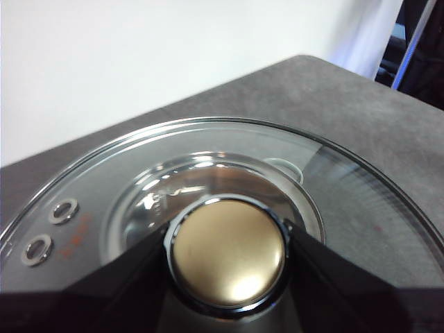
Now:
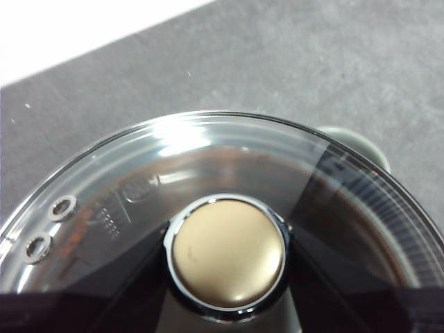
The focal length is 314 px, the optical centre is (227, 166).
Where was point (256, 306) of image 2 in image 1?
moved
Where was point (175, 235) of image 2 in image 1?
moved
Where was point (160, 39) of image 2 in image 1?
[176, 113]
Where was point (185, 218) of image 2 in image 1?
moved
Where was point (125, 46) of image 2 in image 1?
[152, 116]
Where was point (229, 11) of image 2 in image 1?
[223, 95]
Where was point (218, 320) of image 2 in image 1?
moved
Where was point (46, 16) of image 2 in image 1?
[105, 98]
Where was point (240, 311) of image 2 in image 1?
moved
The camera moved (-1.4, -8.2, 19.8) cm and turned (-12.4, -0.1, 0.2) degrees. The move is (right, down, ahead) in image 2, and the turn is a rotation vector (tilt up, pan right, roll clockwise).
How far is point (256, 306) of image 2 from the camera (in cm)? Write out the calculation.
In image 1: it moved, so can't triangulate
Depth by eye ≈ 9.3 cm
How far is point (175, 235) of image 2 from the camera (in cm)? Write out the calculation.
In image 1: it moved, so can't triangulate
Depth by eye ≈ 10.6 cm
